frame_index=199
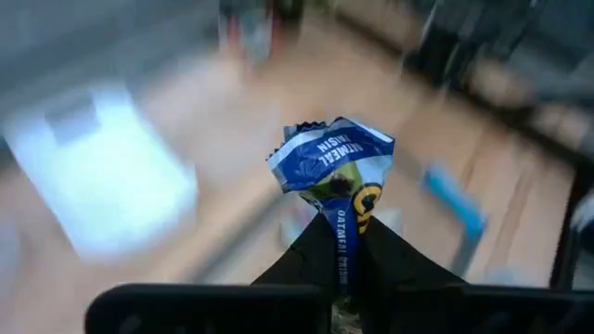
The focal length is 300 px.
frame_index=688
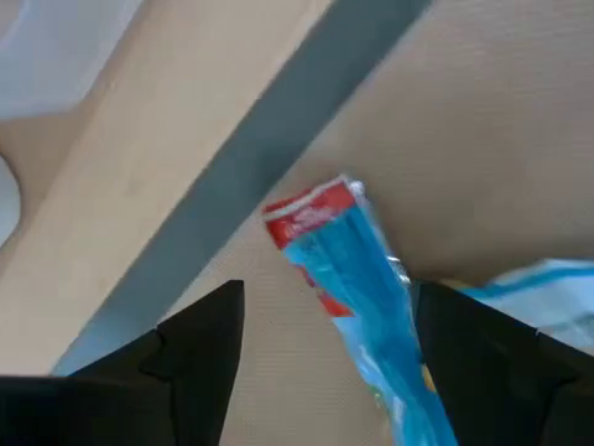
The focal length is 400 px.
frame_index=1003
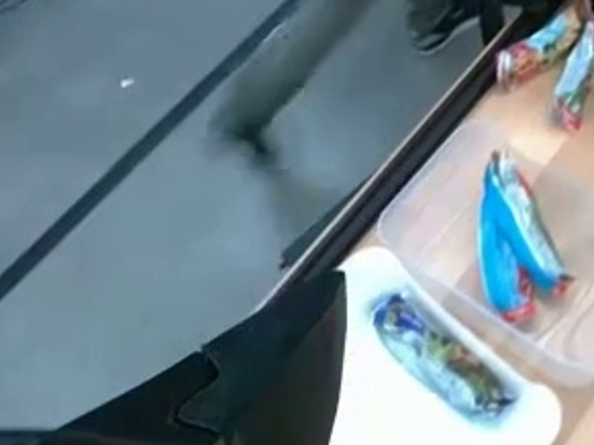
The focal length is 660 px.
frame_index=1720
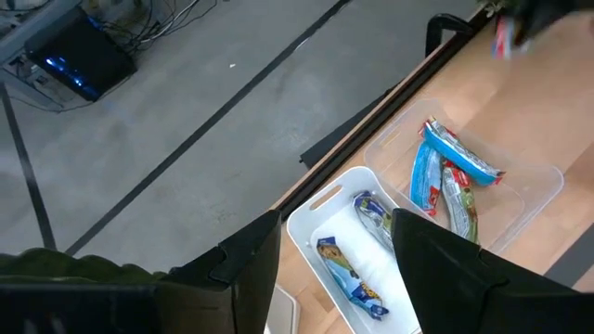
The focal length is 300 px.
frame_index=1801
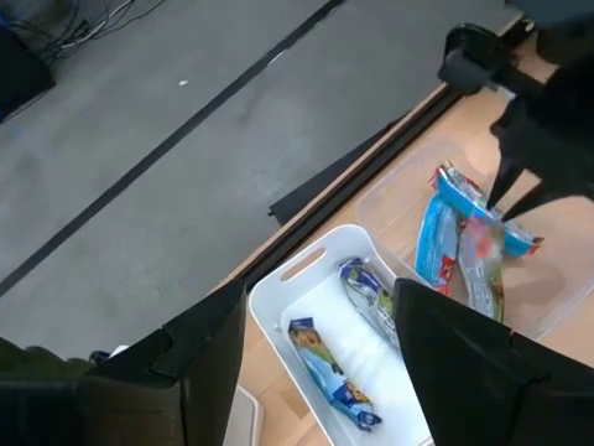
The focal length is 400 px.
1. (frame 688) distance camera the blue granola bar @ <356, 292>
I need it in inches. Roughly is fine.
6 in
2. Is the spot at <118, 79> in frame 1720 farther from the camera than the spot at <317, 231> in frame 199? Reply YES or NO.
YES
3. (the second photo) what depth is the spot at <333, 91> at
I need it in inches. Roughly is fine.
6 in
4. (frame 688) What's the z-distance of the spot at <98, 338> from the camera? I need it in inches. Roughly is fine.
8 in
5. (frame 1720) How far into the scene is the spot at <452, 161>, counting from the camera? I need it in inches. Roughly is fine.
17 in
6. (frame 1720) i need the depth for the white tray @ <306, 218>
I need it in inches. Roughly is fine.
17 in
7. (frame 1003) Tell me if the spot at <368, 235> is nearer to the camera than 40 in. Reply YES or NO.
YES
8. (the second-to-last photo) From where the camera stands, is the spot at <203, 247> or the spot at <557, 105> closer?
the spot at <557, 105>
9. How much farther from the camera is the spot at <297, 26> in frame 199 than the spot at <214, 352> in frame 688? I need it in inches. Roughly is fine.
23 in
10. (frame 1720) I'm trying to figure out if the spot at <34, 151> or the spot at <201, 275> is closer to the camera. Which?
the spot at <201, 275>
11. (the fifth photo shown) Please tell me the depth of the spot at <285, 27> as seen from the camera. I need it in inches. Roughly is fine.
82 in
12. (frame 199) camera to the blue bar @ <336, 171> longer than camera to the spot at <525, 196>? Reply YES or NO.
NO
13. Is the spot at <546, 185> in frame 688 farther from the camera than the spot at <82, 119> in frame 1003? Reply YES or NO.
NO
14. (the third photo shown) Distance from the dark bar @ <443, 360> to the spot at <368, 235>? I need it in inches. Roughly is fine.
6 in
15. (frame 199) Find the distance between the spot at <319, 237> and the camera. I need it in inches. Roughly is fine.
3 in
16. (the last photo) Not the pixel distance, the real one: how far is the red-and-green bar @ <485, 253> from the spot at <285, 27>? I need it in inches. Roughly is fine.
78 in
